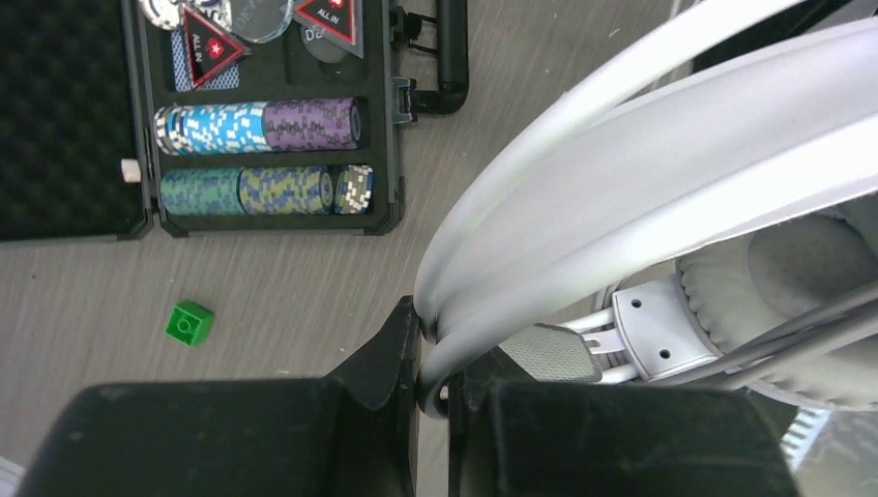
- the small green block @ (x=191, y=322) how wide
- 4 centimeters.
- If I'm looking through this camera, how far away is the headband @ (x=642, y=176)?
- 8 centimeters.
